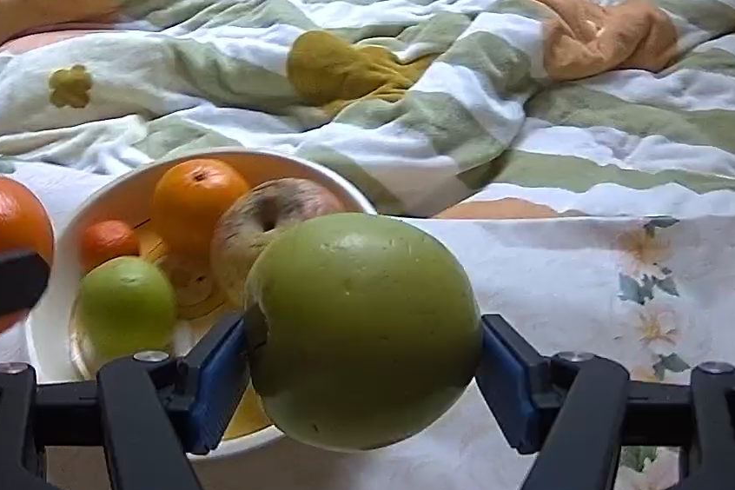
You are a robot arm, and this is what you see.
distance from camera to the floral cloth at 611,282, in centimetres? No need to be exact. 34
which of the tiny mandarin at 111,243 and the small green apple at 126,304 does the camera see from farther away tiny mandarin
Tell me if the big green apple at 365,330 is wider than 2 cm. Yes.
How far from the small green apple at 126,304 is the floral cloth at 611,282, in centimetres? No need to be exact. 26
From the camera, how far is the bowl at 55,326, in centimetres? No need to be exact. 31
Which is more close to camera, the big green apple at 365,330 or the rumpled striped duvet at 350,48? big green apple
